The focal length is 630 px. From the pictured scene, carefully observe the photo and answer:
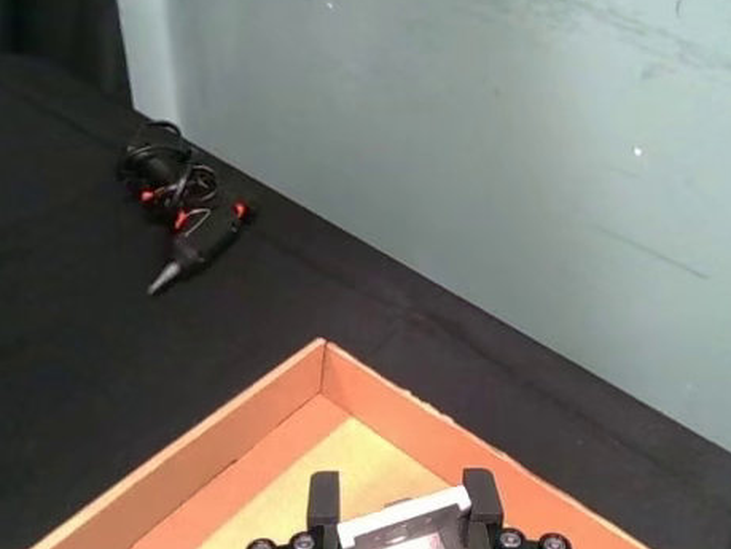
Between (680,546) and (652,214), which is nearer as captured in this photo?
(680,546)

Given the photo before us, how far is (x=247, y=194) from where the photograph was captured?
0.500m

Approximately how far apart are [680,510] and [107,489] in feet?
0.964

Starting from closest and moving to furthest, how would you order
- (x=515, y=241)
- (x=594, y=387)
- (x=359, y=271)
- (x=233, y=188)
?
(x=594, y=387) < (x=359, y=271) < (x=233, y=188) < (x=515, y=241)

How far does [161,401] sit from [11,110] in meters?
0.400

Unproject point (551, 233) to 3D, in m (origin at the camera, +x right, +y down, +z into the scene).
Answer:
(0.203, -0.045, 0.688)

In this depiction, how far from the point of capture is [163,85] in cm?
103.6

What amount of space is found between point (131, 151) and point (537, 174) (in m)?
0.414

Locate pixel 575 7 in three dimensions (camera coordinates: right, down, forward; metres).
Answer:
(0.192, -0.245, 0.578)

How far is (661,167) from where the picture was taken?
58.5 cm

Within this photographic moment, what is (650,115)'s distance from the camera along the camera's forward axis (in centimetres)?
57.3

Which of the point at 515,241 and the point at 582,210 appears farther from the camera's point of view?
the point at 515,241

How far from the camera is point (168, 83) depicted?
1.040 meters

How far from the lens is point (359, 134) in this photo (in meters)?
0.815

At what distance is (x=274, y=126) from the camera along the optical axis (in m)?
0.917

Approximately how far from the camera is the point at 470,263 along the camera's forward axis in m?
0.780

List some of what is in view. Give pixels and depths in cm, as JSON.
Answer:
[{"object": "held angle iron", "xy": [400, 540], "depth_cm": 15.3}]

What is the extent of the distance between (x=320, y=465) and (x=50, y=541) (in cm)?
13.1
